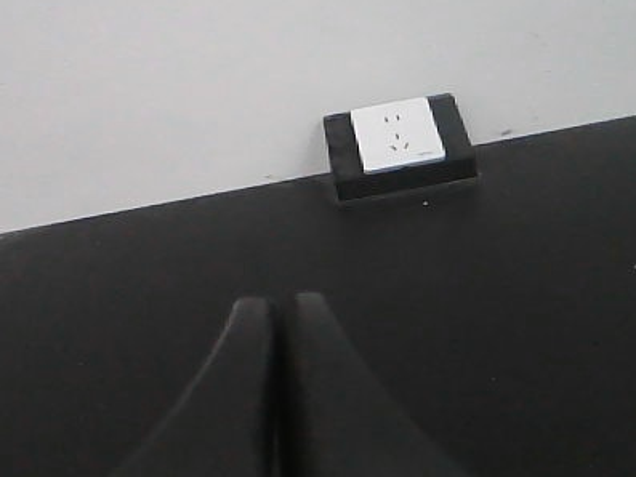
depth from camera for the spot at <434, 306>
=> About 61.1 centimetres
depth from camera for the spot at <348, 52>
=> About 83.3 centimetres
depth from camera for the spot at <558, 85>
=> About 87.4 centimetres
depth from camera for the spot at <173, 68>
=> About 81.8 centimetres
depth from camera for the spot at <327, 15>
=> About 81.1 centimetres
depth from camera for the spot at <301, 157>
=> About 88.3 centimetres
